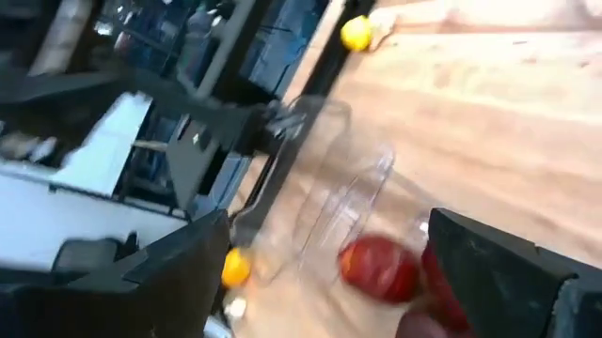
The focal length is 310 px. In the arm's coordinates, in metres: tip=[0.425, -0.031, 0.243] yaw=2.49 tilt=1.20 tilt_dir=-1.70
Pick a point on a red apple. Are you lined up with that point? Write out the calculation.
Red apple: at (377, 263)
Spot straight below the gripper: (570, 301)
Gap right in the image: about -0.122 m
Gap up in the image: about 0.043 m
Image right, in the arm's axes = (cos(yaw), sin(yaw)) = (cos(2.49), sin(2.49)) = (-0.795, 0.606)
Image up, in the arm's axes = (-sin(yaw), cos(yaw)) = (-0.606, -0.795)
Move = gap right * image right + gap up * image up = -0.122 * (-0.795, 0.606) + 0.043 * (-0.606, -0.795) = (0.071, -0.108) m
New position = tip + move = (0.425, -0.031) + (0.071, -0.108) = (0.496, -0.139) m
Length of the move = sqrt(0.071^2 + (-0.108)^2) = 0.129 m
Lined up (within 0.02 m)? 0.129 >= 0.02, so no
